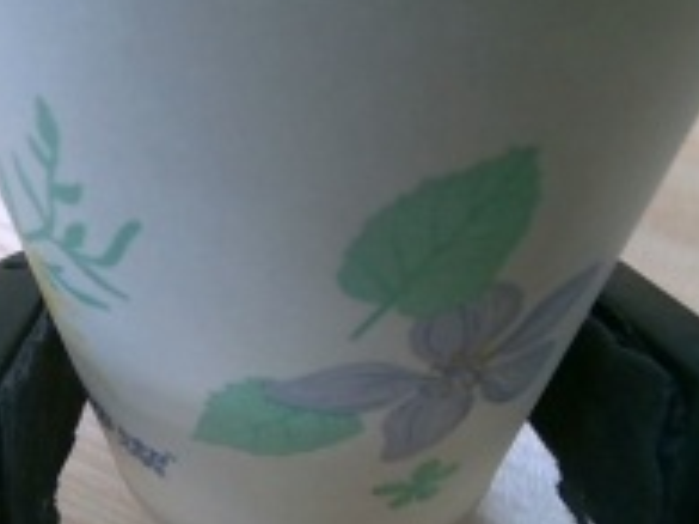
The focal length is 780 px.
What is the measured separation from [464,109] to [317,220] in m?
0.011

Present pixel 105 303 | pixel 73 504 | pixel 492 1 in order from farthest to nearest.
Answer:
pixel 73 504, pixel 105 303, pixel 492 1

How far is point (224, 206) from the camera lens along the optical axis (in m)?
0.046

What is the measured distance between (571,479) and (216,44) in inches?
2.80

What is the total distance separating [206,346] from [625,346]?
0.046 metres

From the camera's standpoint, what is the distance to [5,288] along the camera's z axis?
0.267 feet

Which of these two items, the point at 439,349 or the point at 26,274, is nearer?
the point at 439,349

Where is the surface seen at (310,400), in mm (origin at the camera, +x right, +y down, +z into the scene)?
(-3, 11, 62)

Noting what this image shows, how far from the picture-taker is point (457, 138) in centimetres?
4.4

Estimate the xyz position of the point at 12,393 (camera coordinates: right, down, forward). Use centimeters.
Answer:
(-3.1, 1.2, 6.8)

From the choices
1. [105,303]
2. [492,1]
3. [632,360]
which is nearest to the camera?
[492,1]

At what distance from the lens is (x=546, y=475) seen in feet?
0.420

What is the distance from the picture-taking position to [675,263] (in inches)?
5.92

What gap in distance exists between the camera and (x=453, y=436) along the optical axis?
0.071m

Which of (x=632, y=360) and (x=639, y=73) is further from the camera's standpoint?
(x=632, y=360)

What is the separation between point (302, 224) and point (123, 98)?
0.013 m

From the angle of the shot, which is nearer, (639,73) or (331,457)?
(639,73)

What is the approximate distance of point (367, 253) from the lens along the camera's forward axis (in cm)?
5.0

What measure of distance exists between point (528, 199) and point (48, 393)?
0.175 ft

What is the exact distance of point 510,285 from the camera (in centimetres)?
5.6

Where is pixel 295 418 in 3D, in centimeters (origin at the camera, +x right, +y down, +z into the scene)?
(-0.5, 1.3, 6.4)

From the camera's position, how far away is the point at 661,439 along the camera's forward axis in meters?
0.077
